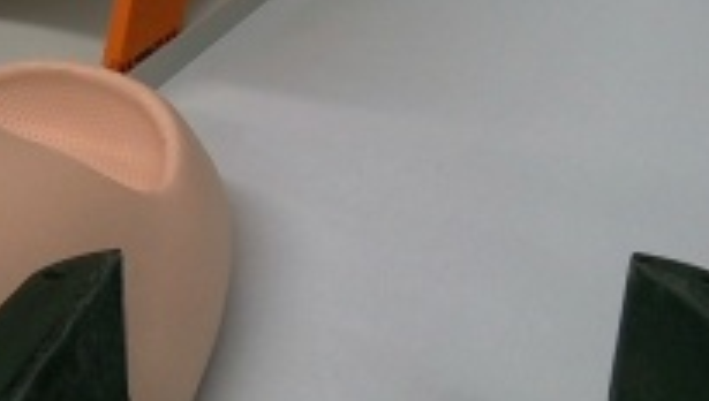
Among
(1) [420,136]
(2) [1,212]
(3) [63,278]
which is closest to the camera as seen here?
(3) [63,278]

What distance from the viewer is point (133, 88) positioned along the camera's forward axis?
0.627 feet

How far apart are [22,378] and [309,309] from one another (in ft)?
0.394

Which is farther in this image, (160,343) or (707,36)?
(707,36)

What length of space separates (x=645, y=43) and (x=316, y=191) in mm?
146

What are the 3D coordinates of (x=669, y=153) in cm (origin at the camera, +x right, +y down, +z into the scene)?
(9.3, -1.3, 23.2)

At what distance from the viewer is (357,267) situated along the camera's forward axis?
19.6 cm

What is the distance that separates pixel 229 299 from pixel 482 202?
7.7 cm

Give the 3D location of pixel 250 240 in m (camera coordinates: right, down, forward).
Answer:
(-0.029, 0.011, 0.205)

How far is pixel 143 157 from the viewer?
0.183m

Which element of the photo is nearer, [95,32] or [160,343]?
[160,343]

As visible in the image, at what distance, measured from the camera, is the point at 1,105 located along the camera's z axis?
199 millimetres

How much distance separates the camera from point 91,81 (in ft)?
0.639

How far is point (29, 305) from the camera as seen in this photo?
80 mm

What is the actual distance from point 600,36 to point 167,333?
216 millimetres

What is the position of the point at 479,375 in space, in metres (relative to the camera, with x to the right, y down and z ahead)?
(0.027, 0.039, 0.167)

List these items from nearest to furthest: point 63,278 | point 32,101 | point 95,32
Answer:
1. point 63,278
2. point 32,101
3. point 95,32

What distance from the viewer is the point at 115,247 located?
0.456 ft

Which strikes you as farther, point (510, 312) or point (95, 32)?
point (95, 32)

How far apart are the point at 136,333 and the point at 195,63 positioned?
0.580ft

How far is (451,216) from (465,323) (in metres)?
0.040

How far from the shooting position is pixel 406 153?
9.28 inches

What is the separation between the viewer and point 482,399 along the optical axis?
162 mm
